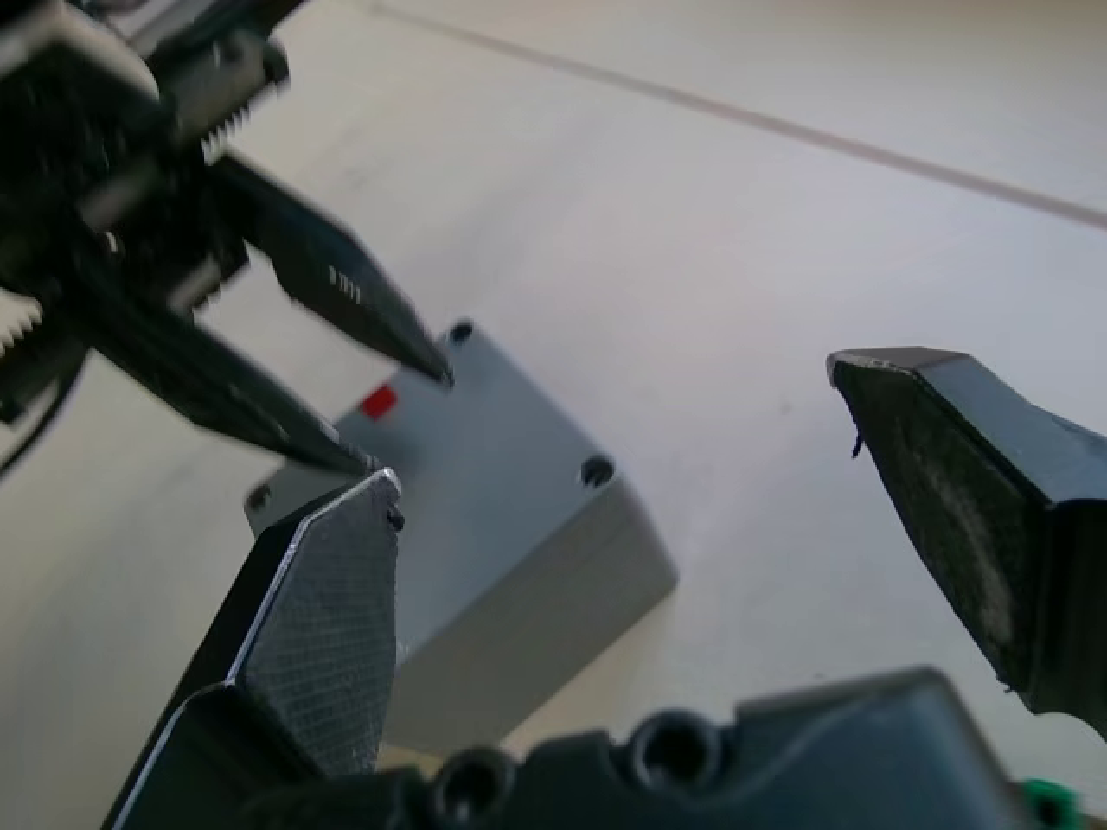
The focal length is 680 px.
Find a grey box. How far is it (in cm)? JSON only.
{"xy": [531, 554], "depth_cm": 13.7}
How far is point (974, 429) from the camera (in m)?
0.068
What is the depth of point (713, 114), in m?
0.294
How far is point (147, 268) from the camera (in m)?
0.163
